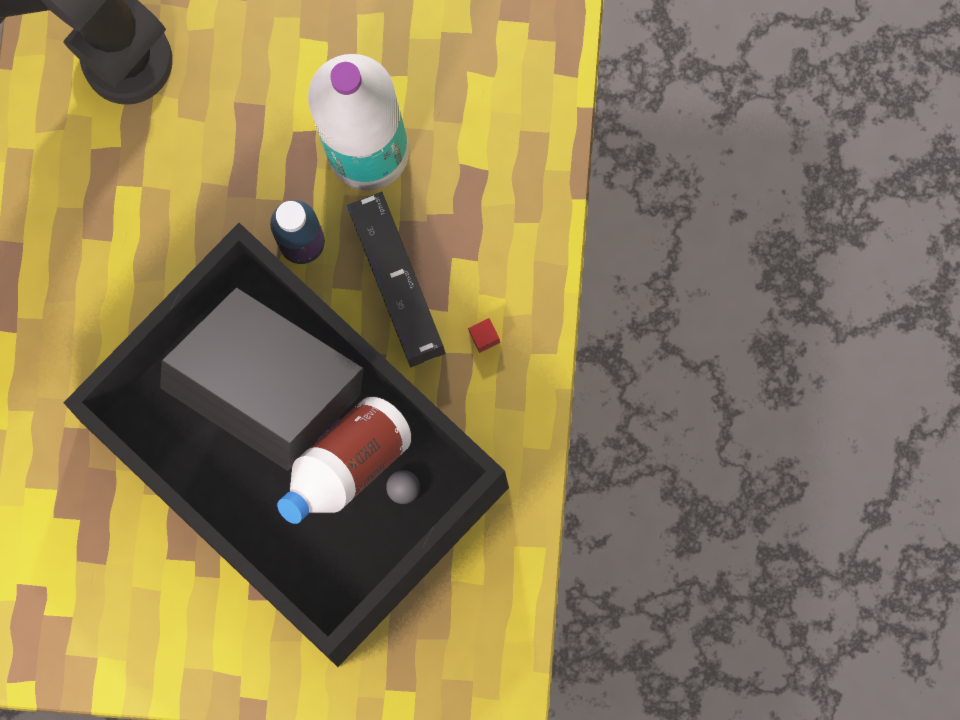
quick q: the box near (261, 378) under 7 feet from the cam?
no

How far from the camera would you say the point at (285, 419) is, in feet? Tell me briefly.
Somewhere near 12.4 feet.

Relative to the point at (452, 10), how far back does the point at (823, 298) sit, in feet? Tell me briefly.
Just about 2.3 feet.

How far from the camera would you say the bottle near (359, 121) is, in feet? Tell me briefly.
12.3 feet from the camera.

